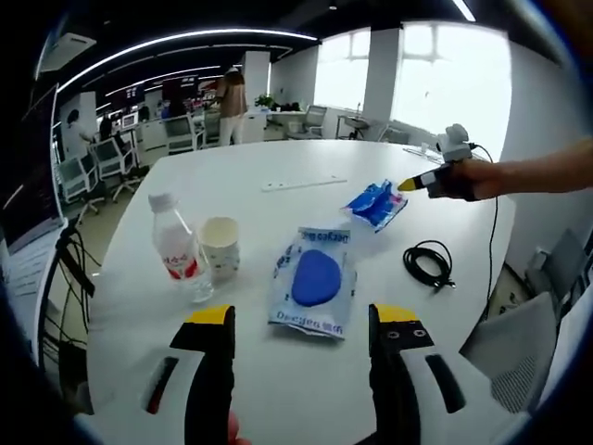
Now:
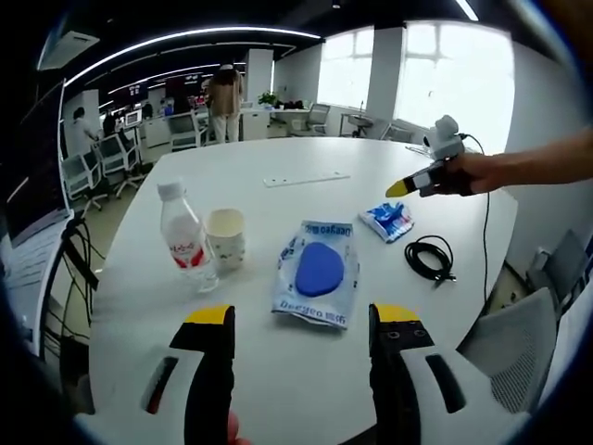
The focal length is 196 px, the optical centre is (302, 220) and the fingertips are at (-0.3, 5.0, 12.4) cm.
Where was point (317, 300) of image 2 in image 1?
[314, 310]
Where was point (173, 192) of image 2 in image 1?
[165, 203]
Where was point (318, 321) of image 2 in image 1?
[315, 332]
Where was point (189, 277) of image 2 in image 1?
[183, 287]
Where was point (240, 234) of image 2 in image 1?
[235, 243]
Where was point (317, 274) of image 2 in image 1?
[314, 283]
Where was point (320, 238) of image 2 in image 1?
[317, 245]
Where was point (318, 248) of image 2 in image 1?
[315, 256]
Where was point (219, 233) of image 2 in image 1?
[213, 243]
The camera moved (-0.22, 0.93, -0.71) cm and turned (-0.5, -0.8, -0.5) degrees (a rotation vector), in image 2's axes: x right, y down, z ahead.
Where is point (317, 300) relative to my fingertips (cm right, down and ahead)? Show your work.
Same point in image 1: (314, 310)
Lens distortion: small
Without the rotation = (314, 310) rotated by (0.5, 0.8, 0.5) degrees = (316, 308)
Shift in y = 308 - 300 = 8 px, too small to triangulate
Depth by eye: about 25.9 cm
Right of the camera: about 2.1 cm
Down from the camera: about 11.1 cm
Offset = (right, down, depth) - fingertips = (2.1, 11.1, 25.9) - (-0.3, 5.0, 12.4) = (2.4, 6.1, 13.5) cm
Would the fingertips close on that exact spot? no
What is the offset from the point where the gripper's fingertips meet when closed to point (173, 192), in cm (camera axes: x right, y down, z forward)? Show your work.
Same point in image 1: (165, 203)
Lens distortion: too large to triangulate
Depth by eye: about 17.0 cm
Right of the camera: about -13.4 cm
Down from the camera: about -3.0 cm
Offset = (right, down, depth) - fingertips = (-13.4, -3.0, 17.0) - (-0.3, 5.0, 12.4) = (-13.1, -8.0, 4.6) cm
Would the fingertips close on that exact spot? no
